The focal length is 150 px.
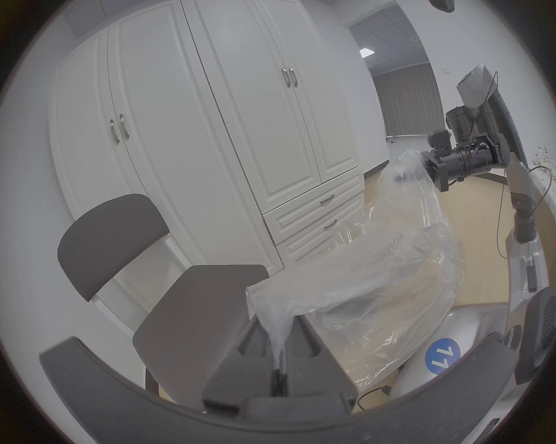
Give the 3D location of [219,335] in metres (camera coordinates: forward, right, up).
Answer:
(0.239, -0.113, -0.221)

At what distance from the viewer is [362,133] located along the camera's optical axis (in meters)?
1.618

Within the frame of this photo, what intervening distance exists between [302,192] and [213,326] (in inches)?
27.75

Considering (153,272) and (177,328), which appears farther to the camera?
(153,272)

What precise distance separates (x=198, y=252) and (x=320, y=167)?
765 millimetres

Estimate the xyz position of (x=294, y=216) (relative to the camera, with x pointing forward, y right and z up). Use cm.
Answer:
(79.6, 9.2, 3.2)

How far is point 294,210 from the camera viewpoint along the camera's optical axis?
784 millimetres

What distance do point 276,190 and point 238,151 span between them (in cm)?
25.2

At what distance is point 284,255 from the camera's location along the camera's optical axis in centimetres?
85.1

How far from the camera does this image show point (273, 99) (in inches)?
22.73

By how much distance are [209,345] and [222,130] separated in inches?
27.31

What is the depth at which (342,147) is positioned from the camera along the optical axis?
32.84 inches

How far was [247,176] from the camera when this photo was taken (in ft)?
2.091

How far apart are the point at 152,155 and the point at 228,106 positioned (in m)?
0.362

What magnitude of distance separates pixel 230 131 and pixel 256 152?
5.66 inches

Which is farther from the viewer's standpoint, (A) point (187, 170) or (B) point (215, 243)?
(B) point (215, 243)

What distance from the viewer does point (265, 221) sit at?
731 millimetres

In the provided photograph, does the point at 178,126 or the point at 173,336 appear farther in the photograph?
the point at 178,126

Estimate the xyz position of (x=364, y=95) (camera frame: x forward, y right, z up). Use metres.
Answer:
(1.489, 1.202, 1.757)

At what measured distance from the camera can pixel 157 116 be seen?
0.397 metres

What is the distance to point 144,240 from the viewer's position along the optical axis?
0.401 metres

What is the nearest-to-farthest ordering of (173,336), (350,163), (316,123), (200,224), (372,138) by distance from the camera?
1. (173,336)
2. (200,224)
3. (316,123)
4. (350,163)
5. (372,138)

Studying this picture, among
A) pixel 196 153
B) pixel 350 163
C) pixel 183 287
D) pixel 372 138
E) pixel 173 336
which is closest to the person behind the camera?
pixel 173 336
